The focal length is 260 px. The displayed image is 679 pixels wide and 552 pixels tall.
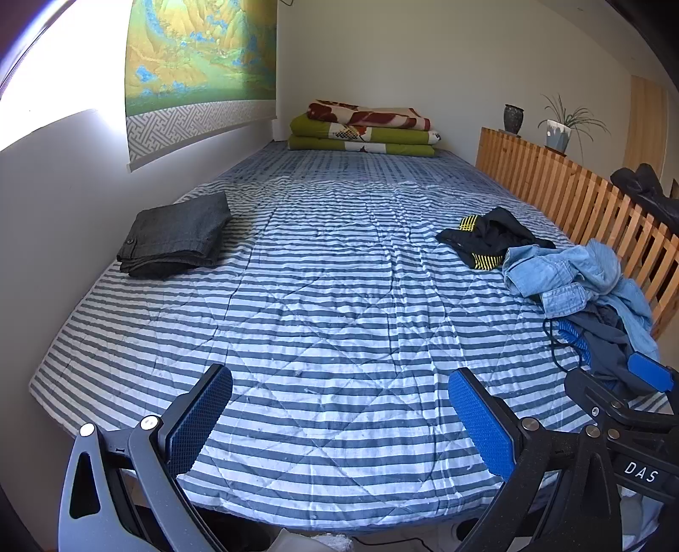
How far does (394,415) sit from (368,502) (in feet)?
0.343

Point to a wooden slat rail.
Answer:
(573, 200)

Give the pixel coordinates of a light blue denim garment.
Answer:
(573, 276)

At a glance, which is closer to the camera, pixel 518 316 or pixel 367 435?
pixel 367 435

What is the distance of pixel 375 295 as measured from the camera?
1.357 ft

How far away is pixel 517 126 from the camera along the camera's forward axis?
0.983 meters

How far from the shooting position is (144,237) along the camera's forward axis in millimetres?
450

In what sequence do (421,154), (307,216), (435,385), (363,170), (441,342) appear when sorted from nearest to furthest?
(435,385), (441,342), (307,216), (363,170), (421,154)

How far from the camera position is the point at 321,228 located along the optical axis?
579mm

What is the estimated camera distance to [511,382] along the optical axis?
28.2 centimetres

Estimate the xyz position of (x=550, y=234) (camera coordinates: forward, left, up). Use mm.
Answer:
(629, -679, 178)

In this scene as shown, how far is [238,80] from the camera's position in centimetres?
88.8

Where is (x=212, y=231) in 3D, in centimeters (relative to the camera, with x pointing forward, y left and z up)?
(46.7, 25.3, 11.6)

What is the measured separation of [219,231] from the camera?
48.8 cm

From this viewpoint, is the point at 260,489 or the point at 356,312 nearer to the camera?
the point at 260,489

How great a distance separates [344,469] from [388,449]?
0.050m

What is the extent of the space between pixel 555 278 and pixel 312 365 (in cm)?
41.3

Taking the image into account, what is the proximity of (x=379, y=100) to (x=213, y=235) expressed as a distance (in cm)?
166.5

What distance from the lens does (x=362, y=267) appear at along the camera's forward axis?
0.467 m
